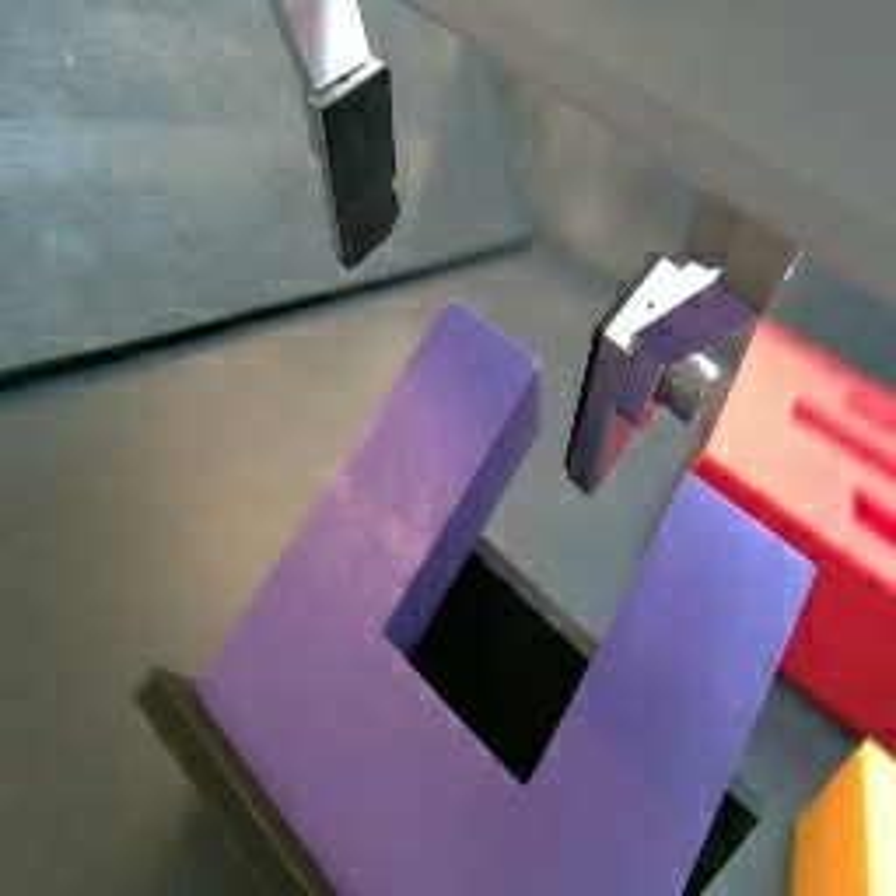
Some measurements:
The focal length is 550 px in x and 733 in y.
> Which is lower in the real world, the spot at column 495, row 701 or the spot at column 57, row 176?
The spot at column 495, row 701
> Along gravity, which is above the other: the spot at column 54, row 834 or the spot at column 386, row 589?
The spot at column 386, row 589
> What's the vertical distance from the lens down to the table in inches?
Roughly 5.8 inches
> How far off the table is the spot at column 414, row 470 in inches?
Roughly 2.8 inches
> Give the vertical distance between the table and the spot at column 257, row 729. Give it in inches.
Roughly 1.4 inches
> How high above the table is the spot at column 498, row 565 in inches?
Roughly 1.9 inches
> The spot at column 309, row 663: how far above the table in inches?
Roughly 1.8 inches
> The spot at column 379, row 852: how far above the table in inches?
Roughly 1.5 inches
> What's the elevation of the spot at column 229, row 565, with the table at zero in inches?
Roughly 0.0 inches
